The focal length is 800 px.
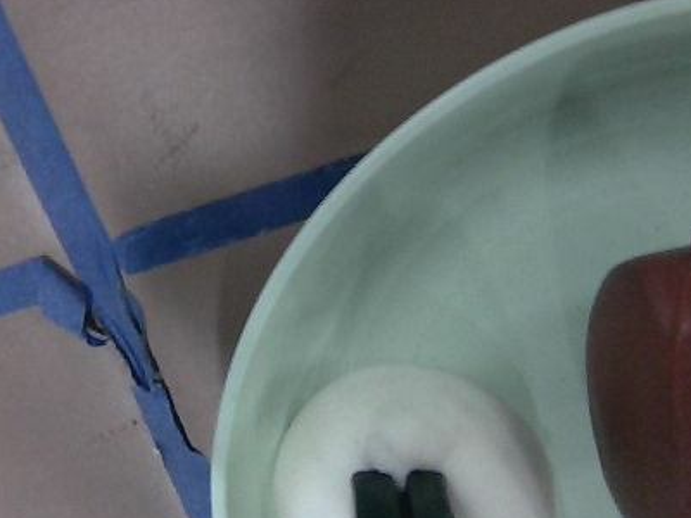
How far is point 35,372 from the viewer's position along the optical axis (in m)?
0.178

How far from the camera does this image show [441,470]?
5.99 inches

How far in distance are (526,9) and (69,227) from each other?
10.2cm

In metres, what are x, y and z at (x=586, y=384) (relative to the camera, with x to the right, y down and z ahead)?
(0.051, 0.026, 0.170)

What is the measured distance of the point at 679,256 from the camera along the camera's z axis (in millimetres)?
143

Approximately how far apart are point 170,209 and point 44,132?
0.096ft

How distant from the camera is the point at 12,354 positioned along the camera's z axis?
0.176m

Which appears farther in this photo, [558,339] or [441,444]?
[558,339]

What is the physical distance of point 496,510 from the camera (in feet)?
0.496

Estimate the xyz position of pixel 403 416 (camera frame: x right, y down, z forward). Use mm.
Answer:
(11, 31, 159)

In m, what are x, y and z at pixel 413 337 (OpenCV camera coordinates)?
(0.015, 0.017, 0.171)

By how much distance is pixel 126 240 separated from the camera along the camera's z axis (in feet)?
0.551

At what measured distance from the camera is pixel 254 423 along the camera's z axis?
156mm

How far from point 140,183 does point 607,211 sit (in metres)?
0.097

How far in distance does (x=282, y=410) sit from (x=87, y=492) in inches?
2.41

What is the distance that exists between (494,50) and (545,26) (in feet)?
0.035

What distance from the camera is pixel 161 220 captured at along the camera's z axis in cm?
16.7

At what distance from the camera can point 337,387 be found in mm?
167

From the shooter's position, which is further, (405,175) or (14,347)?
(14,347)

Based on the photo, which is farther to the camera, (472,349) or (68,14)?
(472,349)

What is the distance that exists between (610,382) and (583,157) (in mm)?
45
